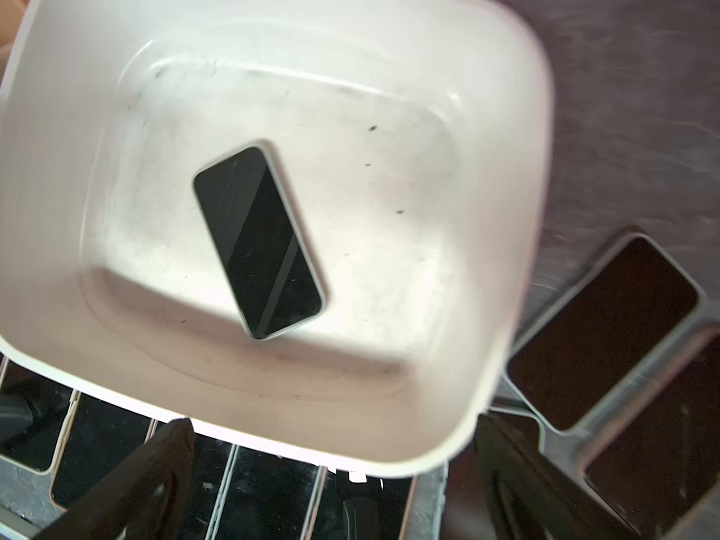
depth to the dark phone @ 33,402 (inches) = 11.0
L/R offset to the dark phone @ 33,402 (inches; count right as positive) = -10.8
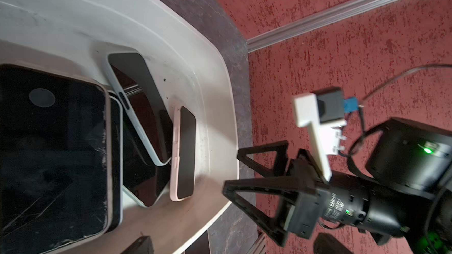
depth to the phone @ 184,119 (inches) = 12.2
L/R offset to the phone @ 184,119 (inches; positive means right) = -3.5
